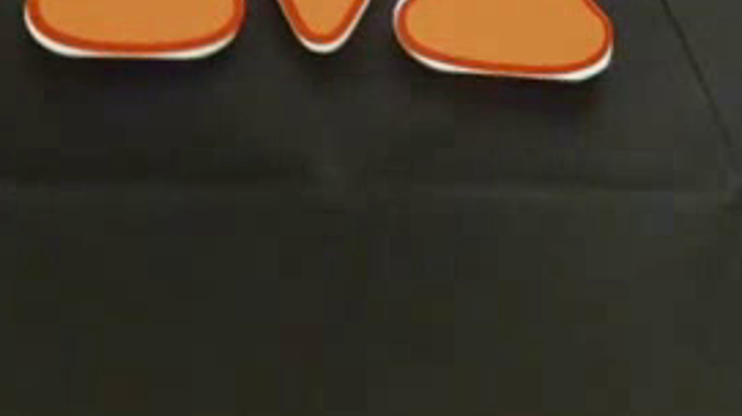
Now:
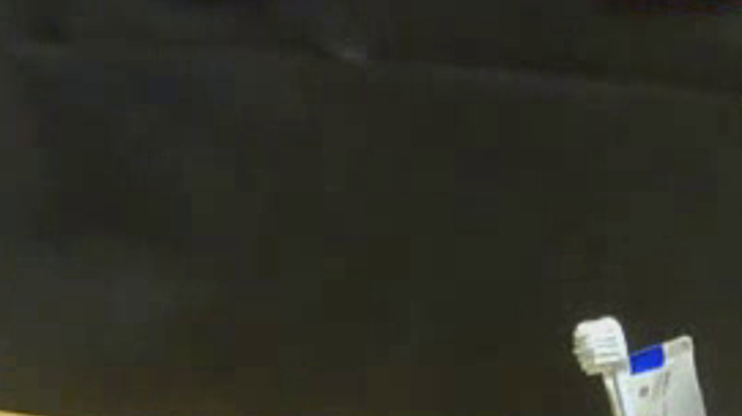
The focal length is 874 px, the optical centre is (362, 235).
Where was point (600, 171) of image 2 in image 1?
[54, 293]
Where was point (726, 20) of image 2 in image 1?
[216, 89]
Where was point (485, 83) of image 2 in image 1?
out of view
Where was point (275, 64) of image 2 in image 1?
out of view
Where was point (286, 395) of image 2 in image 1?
out of view
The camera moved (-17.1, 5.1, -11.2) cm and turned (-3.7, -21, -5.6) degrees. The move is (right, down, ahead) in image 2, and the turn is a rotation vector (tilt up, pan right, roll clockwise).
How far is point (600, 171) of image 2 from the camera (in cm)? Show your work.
In image 1: (54, 293)
Lens distortion: too large to triangulate
Depth ≈ 62.9 cm
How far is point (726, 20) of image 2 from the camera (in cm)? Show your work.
In image 1: (216, 89)
Lens distortion: too large to triangulate
Depth ≈ 60.1 cm
